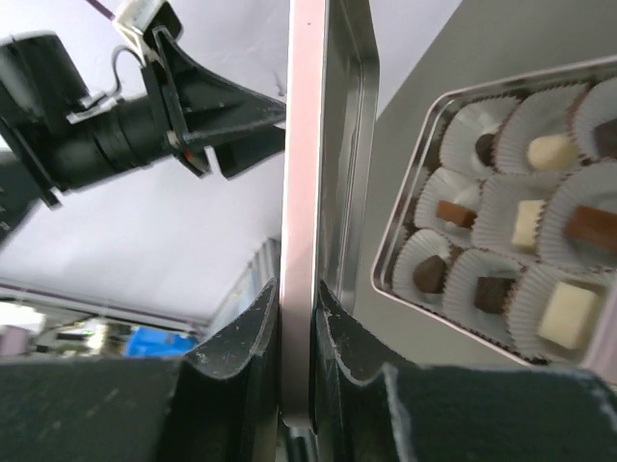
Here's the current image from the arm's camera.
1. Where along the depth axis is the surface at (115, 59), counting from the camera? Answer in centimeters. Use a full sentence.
The camera is separated from the surface at (115, 59) by 47.6 cm.
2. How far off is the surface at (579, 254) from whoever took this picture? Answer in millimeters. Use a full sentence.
The surface at (579, 254) is at a depth of 236 mm.
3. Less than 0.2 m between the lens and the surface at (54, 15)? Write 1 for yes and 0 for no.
0
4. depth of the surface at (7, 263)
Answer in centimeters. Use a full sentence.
The estimated depth of the surface at (7, 263) from the camera is 65.6 cm.
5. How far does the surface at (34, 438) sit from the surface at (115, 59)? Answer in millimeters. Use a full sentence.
The actual distance between the surface at (115, 59) and the surface at (34, 438) is close to 555 mm.
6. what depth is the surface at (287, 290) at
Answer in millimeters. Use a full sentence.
The range from the camera to the surface at (287, 290) is 109 mm.
